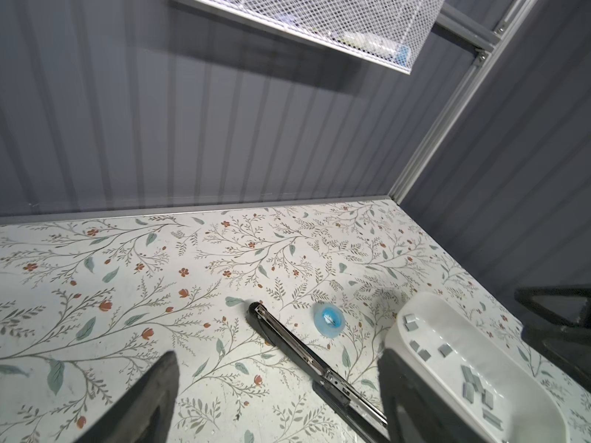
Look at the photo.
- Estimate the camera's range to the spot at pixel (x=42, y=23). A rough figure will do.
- 29 centimeters, roughly.
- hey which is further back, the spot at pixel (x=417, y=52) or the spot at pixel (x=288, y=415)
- The farther one is the spot at pixel (x=417, y=52).
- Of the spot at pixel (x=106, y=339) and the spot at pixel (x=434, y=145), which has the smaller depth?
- Closer: the spot at pixel (x=106, y=339)
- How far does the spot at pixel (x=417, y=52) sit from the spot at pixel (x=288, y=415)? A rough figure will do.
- Close to 57 centimeters.
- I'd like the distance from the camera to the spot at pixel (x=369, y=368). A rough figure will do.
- 42 centimeters.
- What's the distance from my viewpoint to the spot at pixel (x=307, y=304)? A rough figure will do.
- 46 centimeters.
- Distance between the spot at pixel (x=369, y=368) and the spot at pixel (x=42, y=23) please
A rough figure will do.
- They're about 65 centimeters apart.
